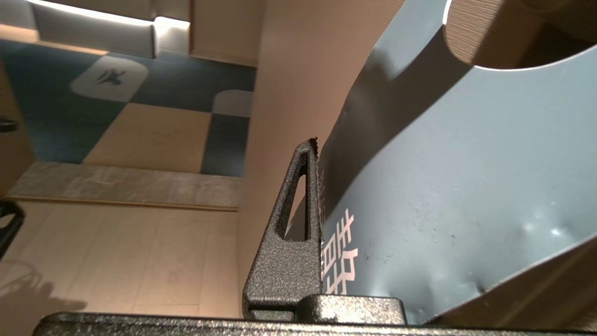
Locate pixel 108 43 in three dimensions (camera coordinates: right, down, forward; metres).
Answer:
(-1.629, -1.057, 2.537)

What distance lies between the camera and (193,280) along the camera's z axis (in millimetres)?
1050

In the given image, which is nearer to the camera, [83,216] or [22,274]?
[22,274]

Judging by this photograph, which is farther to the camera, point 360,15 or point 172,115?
point 172,115

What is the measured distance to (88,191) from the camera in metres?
1.280

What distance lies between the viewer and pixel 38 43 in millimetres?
2452

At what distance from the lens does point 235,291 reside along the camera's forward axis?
1.038 metres

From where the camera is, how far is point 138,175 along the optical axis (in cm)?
141.9

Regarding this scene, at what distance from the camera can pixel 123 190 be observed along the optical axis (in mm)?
1329

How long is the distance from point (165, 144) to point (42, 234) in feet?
2.346

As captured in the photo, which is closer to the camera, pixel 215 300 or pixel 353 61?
pixel 353 61

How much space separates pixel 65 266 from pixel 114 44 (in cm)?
221.5

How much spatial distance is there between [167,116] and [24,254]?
3.582ft

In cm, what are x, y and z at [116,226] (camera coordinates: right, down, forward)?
(-72.0, 22.6, 117.4)

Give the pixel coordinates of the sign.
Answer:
[456, 177]

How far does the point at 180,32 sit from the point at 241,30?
1.832 ft

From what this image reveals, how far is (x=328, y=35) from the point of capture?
33.6cm

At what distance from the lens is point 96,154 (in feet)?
4.866
